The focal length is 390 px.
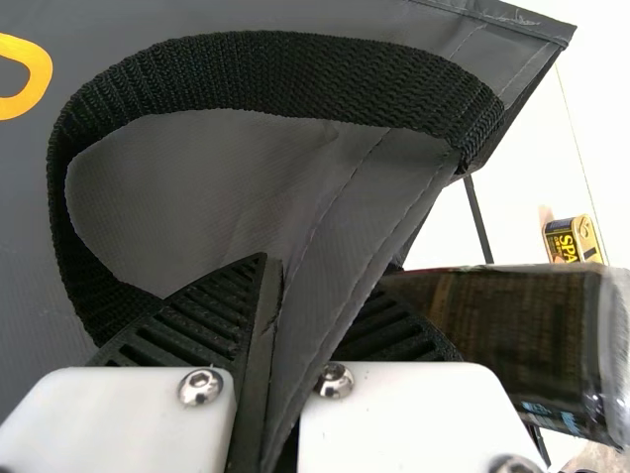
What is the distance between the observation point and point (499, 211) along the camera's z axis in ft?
1.77

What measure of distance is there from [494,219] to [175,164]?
0.46 m

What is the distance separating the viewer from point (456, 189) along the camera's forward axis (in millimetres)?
503

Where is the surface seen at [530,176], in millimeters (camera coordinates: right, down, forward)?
(327, -92, 581)

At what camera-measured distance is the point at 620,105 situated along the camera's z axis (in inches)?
23.57

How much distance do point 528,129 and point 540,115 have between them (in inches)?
1.82

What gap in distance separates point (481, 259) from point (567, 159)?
283 mm

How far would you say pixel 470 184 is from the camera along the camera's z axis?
1.696ft

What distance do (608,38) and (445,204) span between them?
0.41 m

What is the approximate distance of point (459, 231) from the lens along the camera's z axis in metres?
0.50

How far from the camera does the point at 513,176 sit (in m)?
0.56

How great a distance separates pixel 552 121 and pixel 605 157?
0.11 meters

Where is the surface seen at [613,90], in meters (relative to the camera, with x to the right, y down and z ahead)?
(0.472, -0.230, 0.601)

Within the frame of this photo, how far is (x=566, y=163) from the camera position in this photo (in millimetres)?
632

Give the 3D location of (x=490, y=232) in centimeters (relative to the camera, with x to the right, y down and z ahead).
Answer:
(24.0, -0.5, 52.5)

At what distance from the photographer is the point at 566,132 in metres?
0.64

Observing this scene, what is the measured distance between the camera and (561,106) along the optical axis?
64.4cm
